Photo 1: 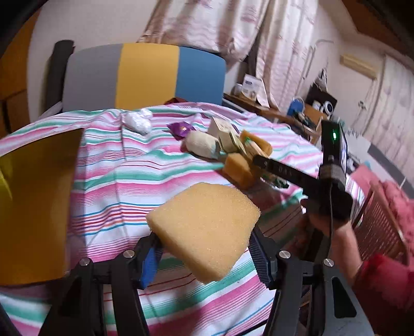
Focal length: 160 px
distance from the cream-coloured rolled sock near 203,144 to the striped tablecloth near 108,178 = 7 inches
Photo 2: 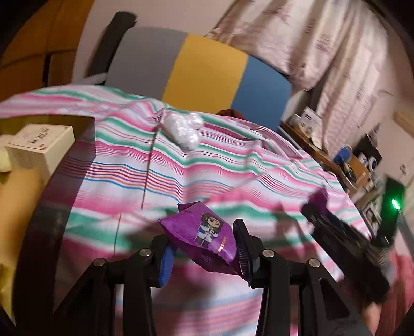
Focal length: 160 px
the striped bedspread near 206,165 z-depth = 10 inches
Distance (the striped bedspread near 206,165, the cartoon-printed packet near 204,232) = 7 inches
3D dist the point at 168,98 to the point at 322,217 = 34 inches
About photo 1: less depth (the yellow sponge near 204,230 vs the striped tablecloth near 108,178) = the yellow sponge
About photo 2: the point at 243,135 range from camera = 16 inches
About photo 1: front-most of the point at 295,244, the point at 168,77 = the point at 295,244
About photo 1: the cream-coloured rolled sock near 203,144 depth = 12 inches
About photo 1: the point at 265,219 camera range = 9 inches
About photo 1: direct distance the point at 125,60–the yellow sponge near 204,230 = 42 inches
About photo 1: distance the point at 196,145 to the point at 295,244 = 10 inches
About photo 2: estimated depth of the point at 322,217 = 6 inches
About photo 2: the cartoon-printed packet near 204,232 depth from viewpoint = 3 inches
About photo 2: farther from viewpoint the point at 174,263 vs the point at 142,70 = the point at 142,70
